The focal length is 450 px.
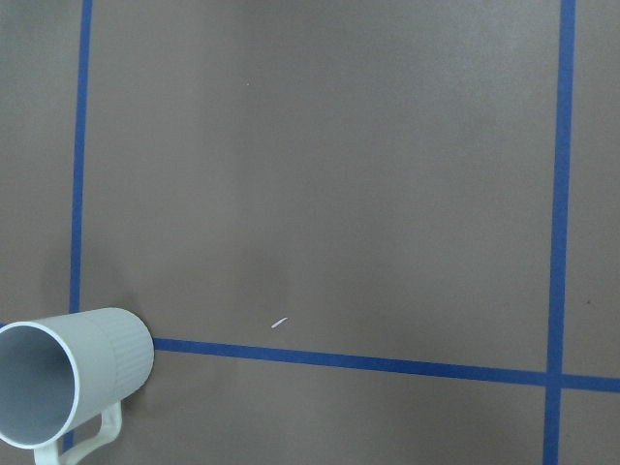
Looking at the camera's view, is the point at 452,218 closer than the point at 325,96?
Yes

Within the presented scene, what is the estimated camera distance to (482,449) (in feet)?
1.075

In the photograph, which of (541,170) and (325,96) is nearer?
(541,170)

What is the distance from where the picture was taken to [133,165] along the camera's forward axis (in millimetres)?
390

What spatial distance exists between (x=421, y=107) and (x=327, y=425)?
258 millimetres

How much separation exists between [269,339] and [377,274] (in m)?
0.102

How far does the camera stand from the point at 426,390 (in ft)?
1.105

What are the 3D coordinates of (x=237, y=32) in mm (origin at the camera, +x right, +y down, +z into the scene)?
(-61, -166, 375)

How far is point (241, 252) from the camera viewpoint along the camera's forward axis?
36.9 centimetres

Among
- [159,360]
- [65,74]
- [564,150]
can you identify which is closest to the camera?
[564,150]

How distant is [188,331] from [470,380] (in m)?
0.227

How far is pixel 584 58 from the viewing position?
32.2 cm

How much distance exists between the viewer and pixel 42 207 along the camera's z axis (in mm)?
407

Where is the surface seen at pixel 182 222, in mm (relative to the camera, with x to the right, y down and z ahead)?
(-109, -7, 380)

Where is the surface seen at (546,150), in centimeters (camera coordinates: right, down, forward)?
(17.1, -5.8, 32.5)

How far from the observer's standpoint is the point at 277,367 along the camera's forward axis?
0.360 m

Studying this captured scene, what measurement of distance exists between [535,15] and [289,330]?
0.303 metres

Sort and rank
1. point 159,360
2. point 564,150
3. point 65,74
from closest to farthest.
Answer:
point 564,150, point 159,360, point 65,74

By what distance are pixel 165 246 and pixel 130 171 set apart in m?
0.073

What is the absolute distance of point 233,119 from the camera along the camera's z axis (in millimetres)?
373

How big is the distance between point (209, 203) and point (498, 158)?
230 millimetres

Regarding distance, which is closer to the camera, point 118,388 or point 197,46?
point 118,388

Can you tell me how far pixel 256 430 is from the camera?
0.362 metres
